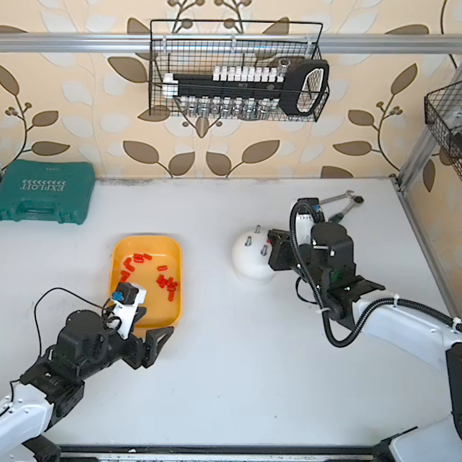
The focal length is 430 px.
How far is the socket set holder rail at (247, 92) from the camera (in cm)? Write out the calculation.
Real size ≈ 10.8 cm
Edge pixels: (245, 66), (249, 117)
Size in the image = √((249 − 245)² + (117 − 66)²) = 51 px
Distance from the camera = focal length × real size / size in the image = 430 × 10.8 / 51 = 91.1 cm
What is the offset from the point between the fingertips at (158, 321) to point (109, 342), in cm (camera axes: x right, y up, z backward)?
-7.9, -1.2, 10.4
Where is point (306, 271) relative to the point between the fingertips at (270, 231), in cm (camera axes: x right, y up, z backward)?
3.1, -6.7, 14.6
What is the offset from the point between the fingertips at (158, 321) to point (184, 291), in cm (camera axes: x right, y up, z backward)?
5.5, 2.6, -19.6
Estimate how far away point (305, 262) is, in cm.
77.1
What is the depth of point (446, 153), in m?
0.836
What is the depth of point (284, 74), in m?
0.826
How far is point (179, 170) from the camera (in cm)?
124.5
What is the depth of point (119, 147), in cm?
118.6
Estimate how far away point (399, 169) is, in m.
1.245
